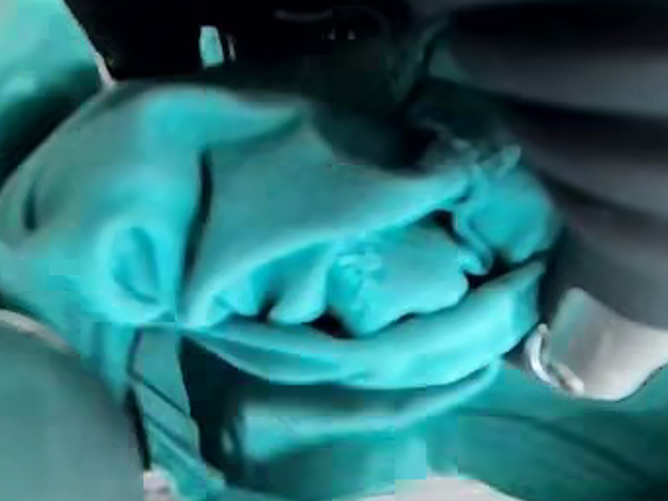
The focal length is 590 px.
I'm wondering how far pixel column 460, row 32 is from pixel column 450, row 38. (Unit: centimetres) 0.4
Which is further off, pixel column 89, row 24 or pixel column 460, row 32? pixel column 89, row 24
Which is farther from the spot the photo was taken from, pixel column 547, row 101 or pixel column 574, row 362? pixel column 574, row 362
Let me check the distance from pixel column 89, row 24 to pixel column 574, row 362. (Unit: centimetres) 9.9
I'd like the distance from the camera to pixel column 645, row 252. (Unit: centimetres) 7.5
Measure pixel column 547, row 101 to pixel column 645, row 252, straight line. (Unit: centimetres) 2.5
Could you estimate how far pixel column 450, row 38 is from the camera? (Unit: centimetres) 7.3
Is the gap between the camera and pixel column 527, row 103 smaller than 20 centimetres? Yes or no? yes
